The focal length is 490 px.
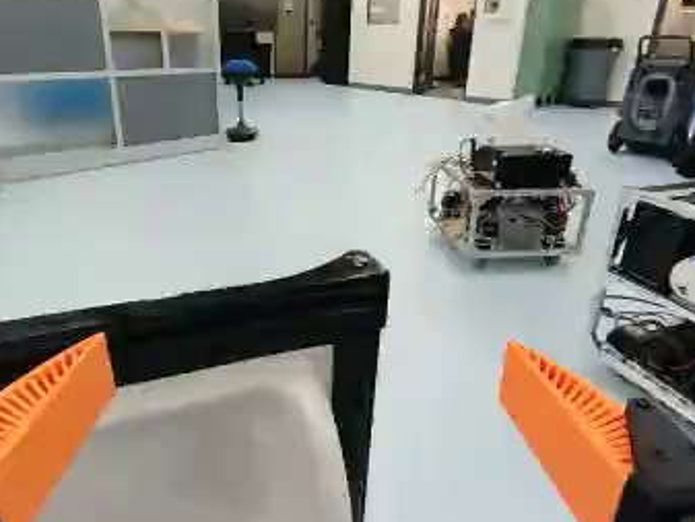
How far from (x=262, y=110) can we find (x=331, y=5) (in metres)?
3.514

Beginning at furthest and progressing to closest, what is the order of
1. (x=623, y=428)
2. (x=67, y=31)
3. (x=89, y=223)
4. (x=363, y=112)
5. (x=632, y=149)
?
(x=363, y=112) → (x=632, y=149) → (x=67, y=31) → (x=89, y=223) → (x=623, y=428)

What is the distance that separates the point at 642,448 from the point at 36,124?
362.1cm

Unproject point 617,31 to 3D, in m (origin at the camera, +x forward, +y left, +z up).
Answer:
(6.507, -3.506, 2.994)

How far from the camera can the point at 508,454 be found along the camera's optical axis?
1215 mm

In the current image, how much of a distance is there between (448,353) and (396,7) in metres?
7.191

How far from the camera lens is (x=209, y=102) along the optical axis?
149.25 inches

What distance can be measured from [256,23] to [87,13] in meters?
5.708

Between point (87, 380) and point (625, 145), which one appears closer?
point (87, 380)

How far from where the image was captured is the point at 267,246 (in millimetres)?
2233

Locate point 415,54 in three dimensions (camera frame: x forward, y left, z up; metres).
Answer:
(7.488, -1.030, 3.168)

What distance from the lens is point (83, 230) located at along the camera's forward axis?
2.319 metres

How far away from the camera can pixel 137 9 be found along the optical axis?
3177 mm

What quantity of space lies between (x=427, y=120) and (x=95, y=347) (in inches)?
220.02

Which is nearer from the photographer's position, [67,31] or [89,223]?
[89,223]

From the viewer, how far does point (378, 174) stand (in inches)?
134.84

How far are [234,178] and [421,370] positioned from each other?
2.173 metres

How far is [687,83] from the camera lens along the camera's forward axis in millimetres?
3795

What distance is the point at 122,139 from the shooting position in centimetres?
339.6

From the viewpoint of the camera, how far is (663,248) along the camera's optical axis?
1.306m

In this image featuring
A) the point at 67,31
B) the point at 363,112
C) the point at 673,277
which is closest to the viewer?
the point at 673,277

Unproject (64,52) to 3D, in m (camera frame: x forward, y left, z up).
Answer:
(2.947, 1.801, 1.328)

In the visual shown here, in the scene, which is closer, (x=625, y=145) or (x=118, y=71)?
(x=118, y=71)
